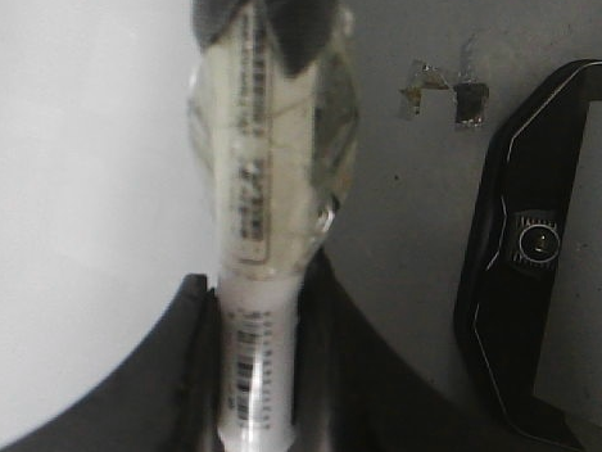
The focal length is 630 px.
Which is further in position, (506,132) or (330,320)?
(506,132)

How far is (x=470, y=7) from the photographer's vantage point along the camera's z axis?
101.5cm

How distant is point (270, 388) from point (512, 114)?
971 millimetres

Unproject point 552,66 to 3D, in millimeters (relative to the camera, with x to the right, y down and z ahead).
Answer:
(391, -250, 997)

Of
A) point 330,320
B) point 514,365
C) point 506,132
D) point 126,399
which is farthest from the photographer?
point 506,132

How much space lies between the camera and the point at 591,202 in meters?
0.781

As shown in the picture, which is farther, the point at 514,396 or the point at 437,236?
the point at 437,236

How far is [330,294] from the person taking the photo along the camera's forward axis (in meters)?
0.100

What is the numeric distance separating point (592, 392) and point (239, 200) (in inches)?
28.20

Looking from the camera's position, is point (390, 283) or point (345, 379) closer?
point (345, 379)

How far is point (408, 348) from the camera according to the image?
1036 mm

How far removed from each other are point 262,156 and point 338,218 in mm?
967

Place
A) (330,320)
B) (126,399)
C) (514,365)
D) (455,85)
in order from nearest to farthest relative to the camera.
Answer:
(126,399) → (330,320) → (514,365) → (455,85)

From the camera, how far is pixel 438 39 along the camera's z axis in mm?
1023

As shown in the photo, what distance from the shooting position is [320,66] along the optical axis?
0.084 metres

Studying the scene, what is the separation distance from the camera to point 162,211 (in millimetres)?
317

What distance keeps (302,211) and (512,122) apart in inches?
37.04

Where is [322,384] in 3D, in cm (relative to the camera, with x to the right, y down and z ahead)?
(0.3, 2.1, 8.8)

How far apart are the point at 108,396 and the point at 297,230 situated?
0.113ft

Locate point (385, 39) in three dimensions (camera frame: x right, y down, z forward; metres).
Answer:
(0.140, -0.309, 1.035)

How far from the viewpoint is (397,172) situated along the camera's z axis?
3.395 ft

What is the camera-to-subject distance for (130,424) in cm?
6.8
